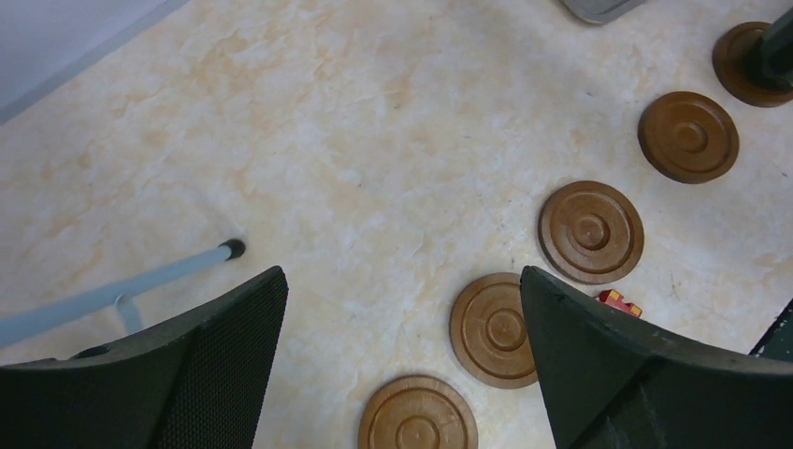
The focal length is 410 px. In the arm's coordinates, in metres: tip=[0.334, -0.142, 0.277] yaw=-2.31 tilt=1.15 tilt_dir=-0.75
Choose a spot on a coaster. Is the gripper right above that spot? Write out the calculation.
Coaster: pixel (491, 346)
Spot straight below the gripper: (399, 317)
Offset right in the image ≈ 0.089 m
Offset up in the image ≈ -0.027 m
Image right, in the arm's axes = (cos(yaw), sin(yaw)) = (cos(-2.31), sin(-2.31)) = (-0.674, -0.739)
Image up, in the arm's axes = (-sin(yaw), cos(yaw)) = (0.739, -0.674)
Move = offset right · image right + offset up · image up = 0.089 · (-0.674, -0.739) + (-0.027) · (0.739, -0.674) = (-0.080, -0.048) m
Goal = tip + move = (0.334, -0.142) + (-0.080, -0.048) = (0.254, -0.190) m
Length of the move = √((-0.080)² + (-0.048)²) = 0.093 m
Lined up (within 0.02 m)? 0.093 ≥ 0.02, so no
